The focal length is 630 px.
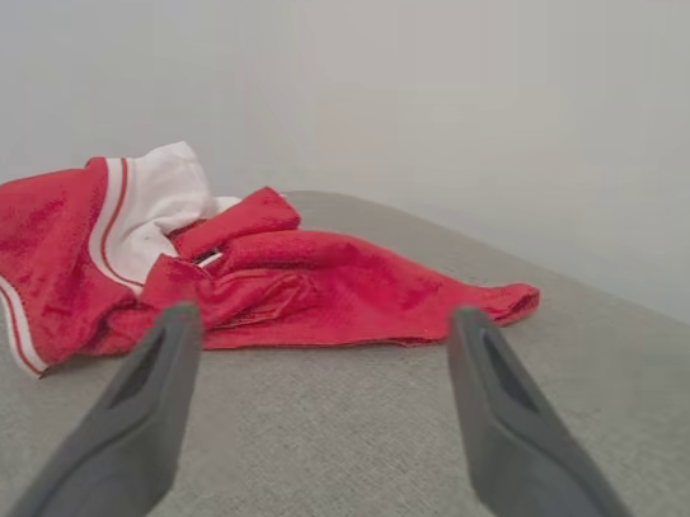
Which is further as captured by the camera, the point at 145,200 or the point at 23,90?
the point at 23,90

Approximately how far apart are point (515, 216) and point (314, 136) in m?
0.306

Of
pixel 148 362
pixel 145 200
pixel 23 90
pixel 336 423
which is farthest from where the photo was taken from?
pixel 23 90

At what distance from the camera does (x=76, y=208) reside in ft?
1.141

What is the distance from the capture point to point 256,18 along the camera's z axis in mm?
795

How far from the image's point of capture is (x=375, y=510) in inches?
9.95

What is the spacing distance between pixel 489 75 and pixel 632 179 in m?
0.150

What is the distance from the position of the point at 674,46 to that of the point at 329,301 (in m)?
0.292

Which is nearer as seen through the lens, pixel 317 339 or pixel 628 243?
pixel 317 339

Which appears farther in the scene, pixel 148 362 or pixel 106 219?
pixel 106 219

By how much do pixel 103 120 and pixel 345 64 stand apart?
38.1cm

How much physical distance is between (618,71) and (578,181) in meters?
0.095

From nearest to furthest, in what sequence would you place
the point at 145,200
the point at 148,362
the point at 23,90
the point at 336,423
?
the point at 148,362
the point at 336,423
the point at 145,200
the point at 23,90

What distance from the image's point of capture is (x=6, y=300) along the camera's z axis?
33.8 centimetres

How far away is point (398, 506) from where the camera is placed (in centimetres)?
25.3

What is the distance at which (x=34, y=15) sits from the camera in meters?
0.756

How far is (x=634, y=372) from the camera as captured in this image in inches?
12.58

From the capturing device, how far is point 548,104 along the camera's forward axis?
1.682 feet

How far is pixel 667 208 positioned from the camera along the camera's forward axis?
0.470 m

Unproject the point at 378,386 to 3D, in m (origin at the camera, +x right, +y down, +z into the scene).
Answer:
(0.016, 0.063, 0.313)

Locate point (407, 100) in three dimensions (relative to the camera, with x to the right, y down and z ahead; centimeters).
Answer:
(6.3, -16.1, 63.5)

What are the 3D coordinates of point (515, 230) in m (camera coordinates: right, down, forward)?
(0.157, -0.026, 0.590)

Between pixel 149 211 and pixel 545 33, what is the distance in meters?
0.334
